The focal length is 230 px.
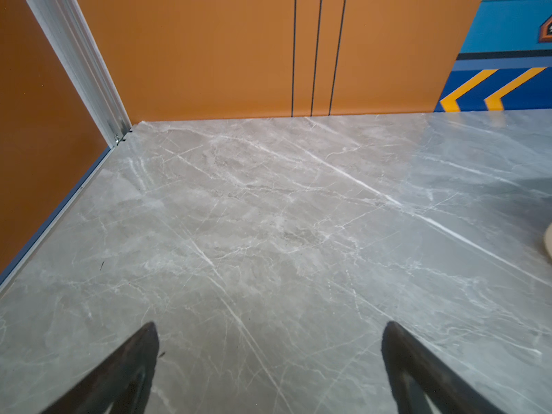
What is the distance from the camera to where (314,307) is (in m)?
0.19

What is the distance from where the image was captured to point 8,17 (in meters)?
0.27

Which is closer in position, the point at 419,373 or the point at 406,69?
the point at 419,373

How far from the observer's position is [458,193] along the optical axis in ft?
0.91

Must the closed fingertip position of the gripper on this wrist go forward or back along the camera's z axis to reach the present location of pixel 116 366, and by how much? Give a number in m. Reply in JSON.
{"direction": "back", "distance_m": 0.026}

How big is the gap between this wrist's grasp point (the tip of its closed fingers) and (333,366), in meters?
0.10

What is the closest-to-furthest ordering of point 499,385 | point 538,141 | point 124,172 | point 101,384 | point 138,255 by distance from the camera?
point 101,384 < point 499,385 < point 138,255 < point 124,172 < point 538,141

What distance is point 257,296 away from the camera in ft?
0.65

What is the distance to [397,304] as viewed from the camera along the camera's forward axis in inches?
7.59

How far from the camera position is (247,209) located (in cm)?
26.7

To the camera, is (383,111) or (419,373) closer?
(419,373)

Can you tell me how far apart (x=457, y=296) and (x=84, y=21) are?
0.58 meters

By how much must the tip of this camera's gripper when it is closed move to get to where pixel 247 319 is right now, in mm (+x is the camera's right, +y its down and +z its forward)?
(-21, 35, 92)

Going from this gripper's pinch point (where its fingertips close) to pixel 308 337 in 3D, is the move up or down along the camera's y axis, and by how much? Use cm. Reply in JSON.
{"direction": "down", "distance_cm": 4.3}

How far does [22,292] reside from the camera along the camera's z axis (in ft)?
0.67

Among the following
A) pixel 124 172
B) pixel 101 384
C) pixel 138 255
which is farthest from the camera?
pixel 124 172

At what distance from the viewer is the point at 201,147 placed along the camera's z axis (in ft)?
1.17

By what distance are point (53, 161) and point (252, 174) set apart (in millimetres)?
290

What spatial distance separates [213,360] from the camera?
16.8 cm

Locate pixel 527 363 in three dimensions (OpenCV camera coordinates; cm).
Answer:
(17.5, 10.1, 16.4)

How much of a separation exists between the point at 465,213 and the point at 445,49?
0.29m

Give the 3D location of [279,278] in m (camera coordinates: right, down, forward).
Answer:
(0.003, 0.060, 0.210)

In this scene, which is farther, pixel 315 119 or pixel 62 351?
pixel 315 119

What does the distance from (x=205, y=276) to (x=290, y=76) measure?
1.147 ft

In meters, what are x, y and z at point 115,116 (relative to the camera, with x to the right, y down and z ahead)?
(-0.299, -0.157, 0.424)

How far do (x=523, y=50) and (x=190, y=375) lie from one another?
0.64 m

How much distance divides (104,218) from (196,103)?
26.3 cm
